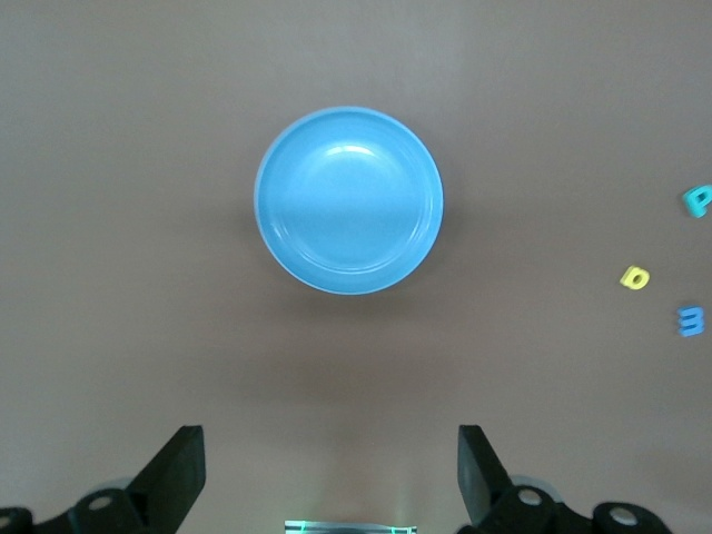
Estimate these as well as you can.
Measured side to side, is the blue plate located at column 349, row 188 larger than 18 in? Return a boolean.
false
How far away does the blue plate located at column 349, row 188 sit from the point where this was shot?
approximately 46.6 cm
